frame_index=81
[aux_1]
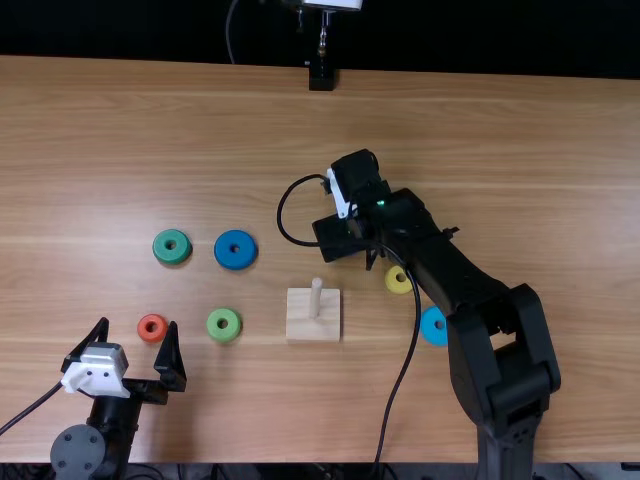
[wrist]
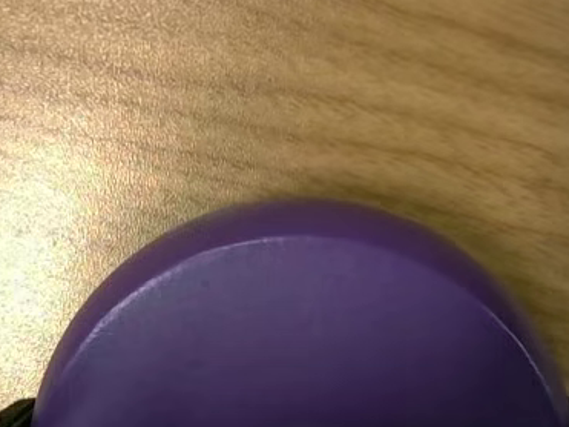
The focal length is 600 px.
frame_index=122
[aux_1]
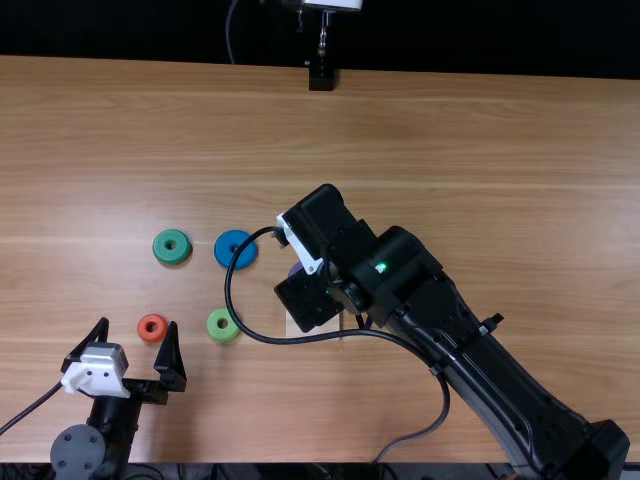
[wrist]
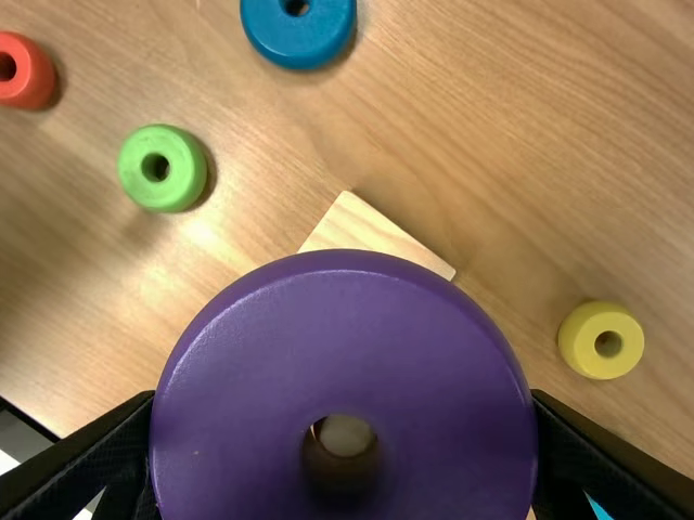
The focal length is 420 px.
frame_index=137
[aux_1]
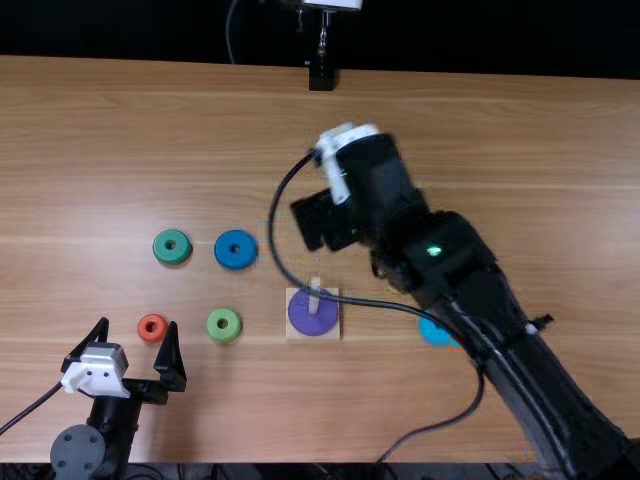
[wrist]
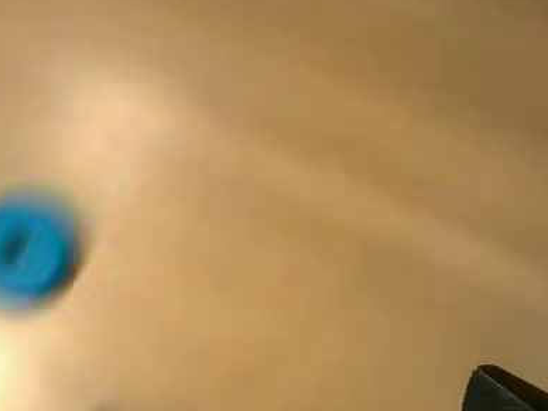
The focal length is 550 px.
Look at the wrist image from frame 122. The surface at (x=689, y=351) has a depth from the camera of 27 cm.
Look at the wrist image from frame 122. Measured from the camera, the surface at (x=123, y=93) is 26 cm away.
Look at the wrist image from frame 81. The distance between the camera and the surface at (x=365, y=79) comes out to 9 cm.
